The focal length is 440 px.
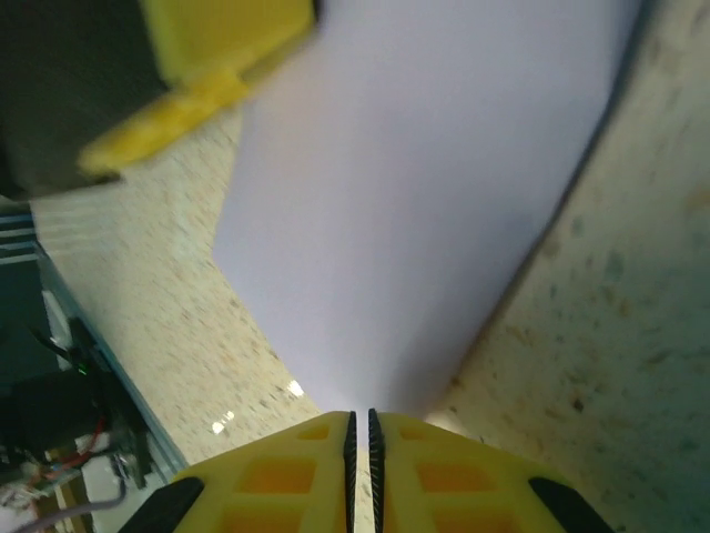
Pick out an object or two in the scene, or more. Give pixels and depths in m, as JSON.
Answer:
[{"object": "paper", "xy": [422, 200], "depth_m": 0.090}]

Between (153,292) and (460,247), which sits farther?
(153,292)

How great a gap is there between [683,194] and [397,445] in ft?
0.183

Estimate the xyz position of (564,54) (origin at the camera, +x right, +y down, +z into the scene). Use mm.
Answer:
(31, -32, 65)

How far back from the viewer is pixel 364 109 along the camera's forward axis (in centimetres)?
9.7

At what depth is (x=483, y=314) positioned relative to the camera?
85 millimetres

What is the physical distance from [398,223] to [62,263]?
48.0 centimetres

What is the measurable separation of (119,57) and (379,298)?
0.235ft

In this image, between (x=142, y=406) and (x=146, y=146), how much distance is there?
27.0 cm

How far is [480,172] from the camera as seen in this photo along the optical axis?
0.079m

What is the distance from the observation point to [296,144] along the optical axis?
117mm

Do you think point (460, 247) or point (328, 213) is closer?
point (460, 247)

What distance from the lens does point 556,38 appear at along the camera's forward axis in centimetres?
6.5

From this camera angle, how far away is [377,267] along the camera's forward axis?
104mm

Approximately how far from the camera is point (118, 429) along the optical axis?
1.170ft

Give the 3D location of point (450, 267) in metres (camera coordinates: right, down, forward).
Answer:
(0.019, -0.001, 0.088)

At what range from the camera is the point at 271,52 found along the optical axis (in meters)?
0.098

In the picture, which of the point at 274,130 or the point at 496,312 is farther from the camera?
the point at 274,130
